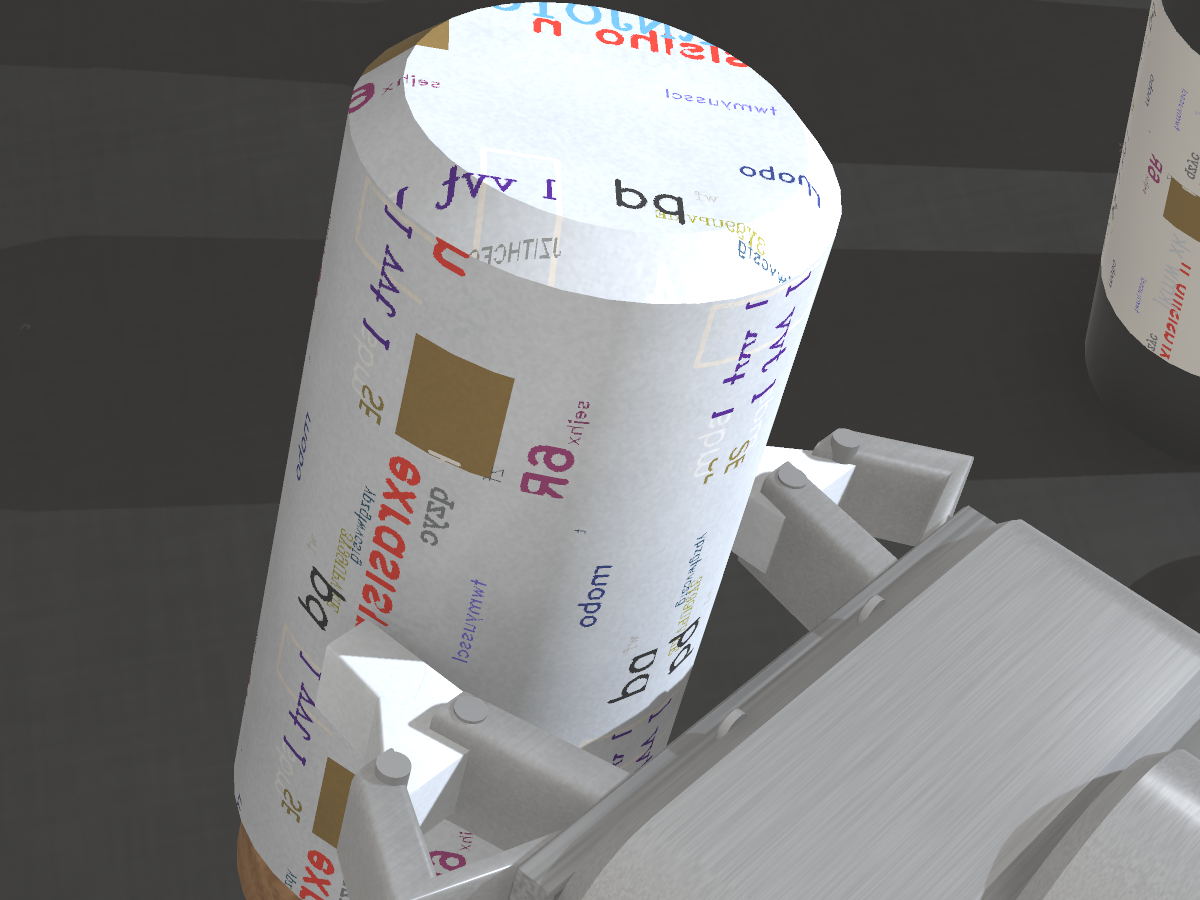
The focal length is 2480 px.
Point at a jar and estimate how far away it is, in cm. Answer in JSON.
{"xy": [528, 394], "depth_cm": 30.4}
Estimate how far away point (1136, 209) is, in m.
0.71
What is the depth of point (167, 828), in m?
0.69
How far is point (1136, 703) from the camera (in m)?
0.34
